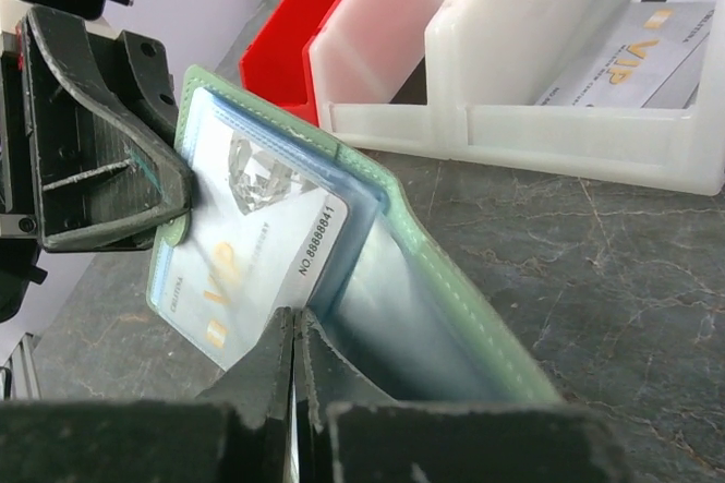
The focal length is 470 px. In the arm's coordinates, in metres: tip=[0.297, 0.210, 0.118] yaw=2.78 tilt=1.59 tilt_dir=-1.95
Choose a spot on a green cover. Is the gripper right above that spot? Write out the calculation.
Green cover: pixel (475, 318)
Where the gripper would land: (293, 316)
Gap right in the picture ≈ 0.054 m
Gap up in the picture ≈ -0.024 m
Picture right, in the arm's axes = (cos(yaw), sin(yaw)) = (cos(2.78), sin(2.78)) = (-0.935, 0.354)
Picture up, in the arm's axes = (-sin(yaw), cos(yaw)) = (-0.354, -0.935)
Move = gap right × picture right + gap up × picture up = 0.054 × (-0.935, 0.354) + (-0.024) × (-0.354, -0.935) = (-0.042, 0.042) m
Goal = tip + move = (0.297, 0.210) + (-0.042, 0.042) = (0.255, 0.252) m
Length of the move = √((-0.042)² + 0.042²) = 0.059 m
Lined up (within 0.02 m)? 0.059 ≥ 0.02, so no
